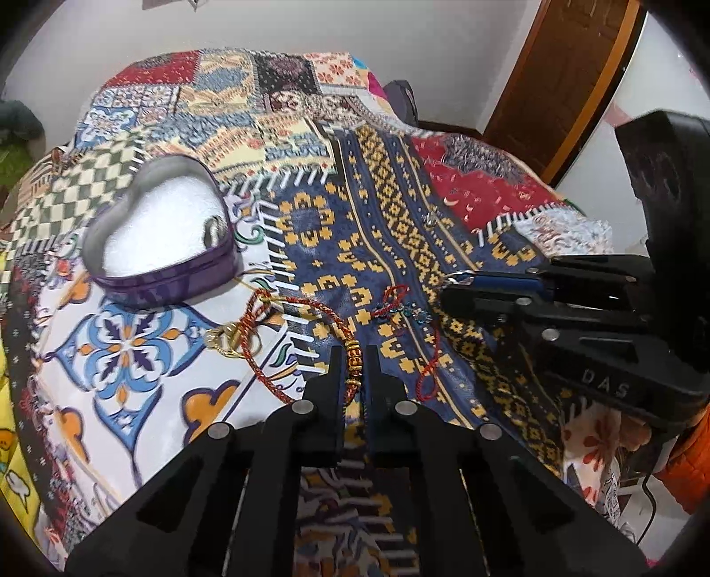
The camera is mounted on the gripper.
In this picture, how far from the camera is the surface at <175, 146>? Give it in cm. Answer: approx. 18 cm
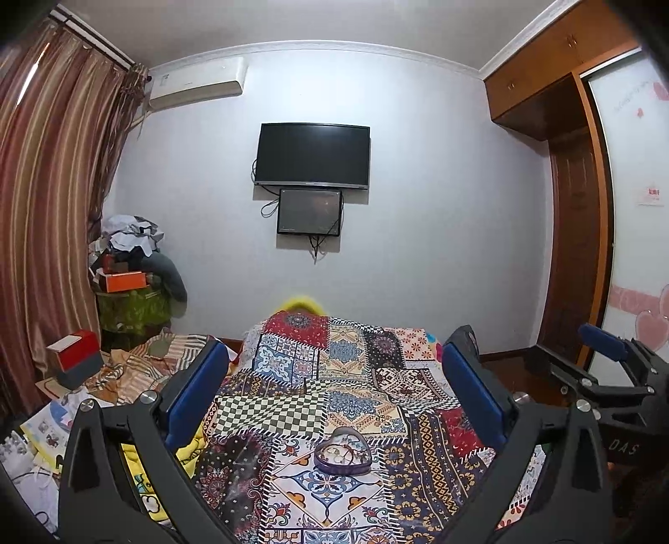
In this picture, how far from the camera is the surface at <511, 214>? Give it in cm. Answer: approx. 171 cm
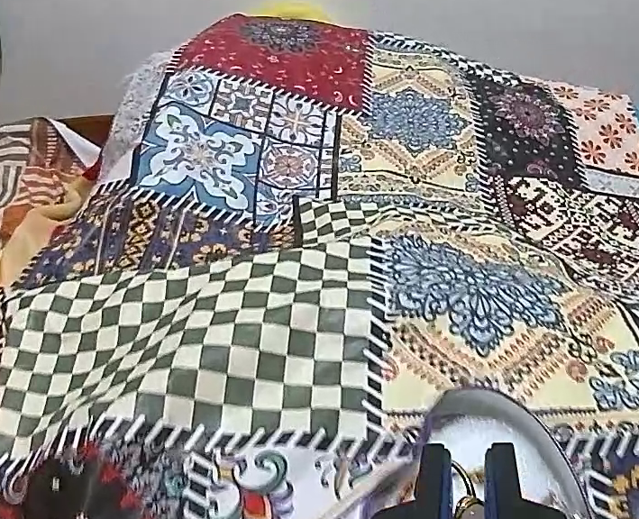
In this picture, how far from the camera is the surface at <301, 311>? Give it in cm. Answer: approx. 30 cm
